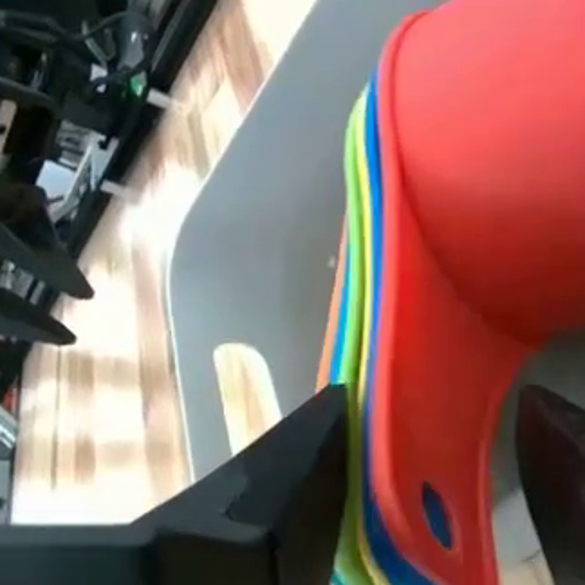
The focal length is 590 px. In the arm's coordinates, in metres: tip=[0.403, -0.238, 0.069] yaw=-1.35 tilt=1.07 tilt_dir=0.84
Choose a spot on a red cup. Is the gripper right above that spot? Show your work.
Red cup: pixel (573, 183)
Where the gripper would land: (435, 412)
Error right in the picture ≈ 0.036 m
Error up in the picture ≈ 0.032 m
Picture right, in the arm's axes = (cos(yaw), sin(yaw)) = (cos(-1.35), sin(-1.35)) = (0.219, -0.976)
Picture up, in the arm's axes = (-sin(yaw), cos(yaw)) = (0.976, 0.219)
Move = error right * picture right + error up * picture up = 0.036 * (0.219, -0.976) + 0.032 * (0.976, 0.219) = (0.039, -0.028) m
New position = tip + move = (0.403, -0.238) + (0.039, -0.028) = (0.442, -0.266) m
Distance to move = sqrt(0.039^2 + (-0.028)^2) = 0.048 m
Lined up (within 0.02 m)? 0.048 >= 0.02, so no
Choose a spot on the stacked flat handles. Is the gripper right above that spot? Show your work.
Stacked flat handles: pixel (432, 508)
Where the gripper would land: (435, 412)
Error right in the picture ≈ 0.004 m
Error up in the picture ≈ -0.018 m
Picture right, in the arm's axes = (cos(yaw), sin(yaw)) = (cos(-1.35), sin(-1.35)) = (0.219, -0.976)
Picture up, in the arm's axes = (-sin(yaw), cos(yaw)) = (0.976, 0.219)
Move = error right * picture right + error up * picture up = 0.004 * (0.219, -0.976) + (-0.018) * (0.976, 0.219) = (-0.017, -0.008) m
New position = tip + move = (0.403, -0.238) + (-0.017, -0.008) = (0.386, -0.246) m
Distance to move = sqrt((-0.017)^2 + (-0.008)^2) = 0.019 m
Lined up (within 0.02 m)? 0.019 < 0.02, so yes
